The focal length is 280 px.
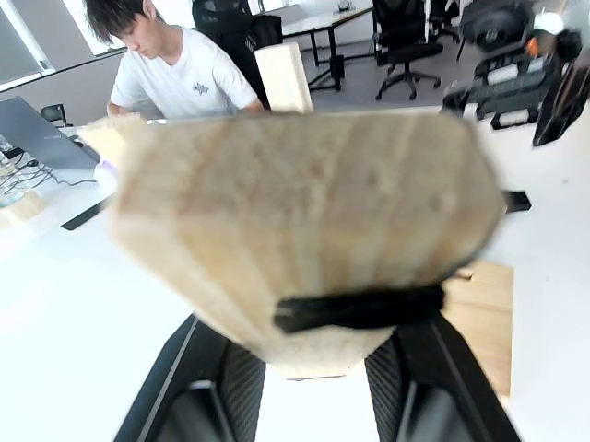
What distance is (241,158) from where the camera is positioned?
0.039 metres

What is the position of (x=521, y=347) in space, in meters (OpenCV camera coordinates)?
(0.183, 0.091, 0.235)

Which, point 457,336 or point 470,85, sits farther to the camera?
point 470,85

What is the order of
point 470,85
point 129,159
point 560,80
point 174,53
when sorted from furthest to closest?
point 174,53, point 470,85, point 560,80, point 129,159

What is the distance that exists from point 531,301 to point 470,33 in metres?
0.236

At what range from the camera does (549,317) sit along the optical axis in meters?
0.249

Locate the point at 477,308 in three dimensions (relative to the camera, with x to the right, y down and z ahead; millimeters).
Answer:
(150, 60, 242)

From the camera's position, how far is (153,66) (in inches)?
40.68

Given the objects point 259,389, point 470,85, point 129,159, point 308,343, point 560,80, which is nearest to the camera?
point 129,159

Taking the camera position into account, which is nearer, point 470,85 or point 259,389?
point 259,389

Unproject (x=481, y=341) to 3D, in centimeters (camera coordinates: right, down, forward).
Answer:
(14.0, 8.0, 22.1)

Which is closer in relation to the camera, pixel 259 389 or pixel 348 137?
pixel 348 137

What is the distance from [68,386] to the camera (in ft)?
0.976

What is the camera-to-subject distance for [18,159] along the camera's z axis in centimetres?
108.1

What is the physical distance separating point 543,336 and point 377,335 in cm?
26.6

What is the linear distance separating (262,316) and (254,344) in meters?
0.016

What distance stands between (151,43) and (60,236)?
72.6cm

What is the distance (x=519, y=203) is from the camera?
1.194 feet

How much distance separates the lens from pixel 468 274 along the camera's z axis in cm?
27.3

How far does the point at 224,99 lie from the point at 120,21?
38.2cm

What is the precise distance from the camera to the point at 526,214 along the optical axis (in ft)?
1.148

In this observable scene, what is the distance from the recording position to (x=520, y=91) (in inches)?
7.75

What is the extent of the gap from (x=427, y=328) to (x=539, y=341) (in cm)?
25.1
